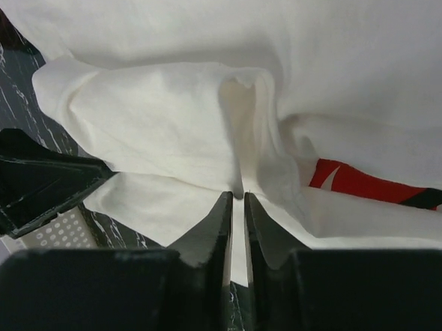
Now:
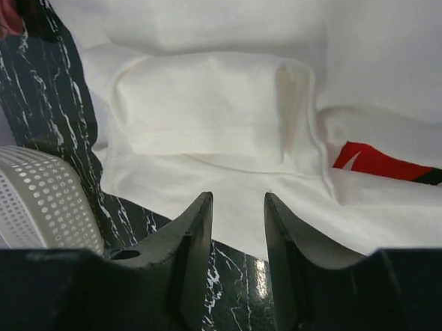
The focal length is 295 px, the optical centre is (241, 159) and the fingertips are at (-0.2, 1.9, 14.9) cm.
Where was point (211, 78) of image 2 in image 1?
[161, 92]
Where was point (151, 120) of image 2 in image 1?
[110, 142]
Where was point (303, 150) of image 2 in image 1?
[268, 166]
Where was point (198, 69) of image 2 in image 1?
[145, 84]
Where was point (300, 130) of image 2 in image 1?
[263, 143]
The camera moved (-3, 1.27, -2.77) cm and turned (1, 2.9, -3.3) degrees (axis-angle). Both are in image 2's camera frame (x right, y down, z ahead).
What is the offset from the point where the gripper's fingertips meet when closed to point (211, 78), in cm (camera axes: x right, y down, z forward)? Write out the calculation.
Same point in image 1: (161, 92)
Lens distortion: small
Without the rotation = (161, 92) rotated by (-1, -2.9, 3.3) degrees = (149, 91)
Shift in x = 149 - 211 = -62 px
Pixels from centre = 149 - 241 = -92 px
Depth = (focal length × move right - pixels from centre × move ahead) / shift = (295 × (-3) - (-92) × (-2.77)) / (-62) = (-885 - 254.84) / (-62) = -1139.84 / (-62) = 18.4 cm
Right of the camera = (x - centre x) × depth / focal length = (211 - 241) × 18.4 / 295 = -1.9 cm
Down from the camera = (y - centre y) × depth / focal length = (78 - 159) × 18.4 / 295 = -5.1 cm
Offset = (right, down, depth) - fingertips = (-1.9, -5.1, 18.4) - (-0.2, 1.9, 14.9) = (-1.7, -7.0, 3.5) cm
If I closed now, would that point be between the fingertips? no
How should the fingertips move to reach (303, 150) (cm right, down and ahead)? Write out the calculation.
Same point in image 1: (268, 166)
Lens distortion: small
Without the rotation = (268, 166) rotated by (-1, -2.9, 3.3) degrees = (252, 172)
Shift in x = 252 - 303 = -51 px
Pixels from centre = 252 - 241 = 11 px
Depth = (focal length × move right - pixels from centre × move ahead) / shift = (295 × (-3) - 11 × (-2.77)) / (-51) = (-885 - (-30.47)) / (-51) = -854.53 / (-51) = 16.8 cm
Right of the camera = (x - centre x) × depth / focal length = (303 - 241) × 16.8 / 295 = 3.5 cm
Down from the camera = (y - centre y) × depth / focal length = (150 - 159) × 16.8 / 295 = -0.5 cm
Offset = (right, down, depth) - fingertips = (3.5, -0.5, 16.8) - (-0.2, 1.9, 14.9) = (3.7, -2.4, 1.9) cm
If I closed now, would that point be between the fingertips? no
